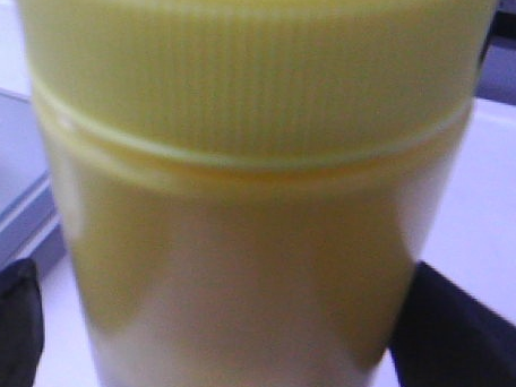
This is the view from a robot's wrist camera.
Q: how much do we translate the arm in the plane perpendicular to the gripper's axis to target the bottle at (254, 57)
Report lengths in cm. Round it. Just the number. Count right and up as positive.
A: (0, 6)
